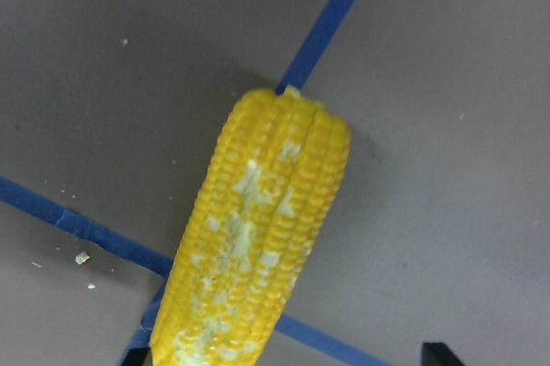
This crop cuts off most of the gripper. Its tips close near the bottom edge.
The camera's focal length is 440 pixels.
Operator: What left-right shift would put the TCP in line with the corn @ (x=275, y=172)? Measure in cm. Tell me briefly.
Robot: Roughly 0.3 cm left.
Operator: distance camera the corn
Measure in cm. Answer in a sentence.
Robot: It's 15.5 cm away.
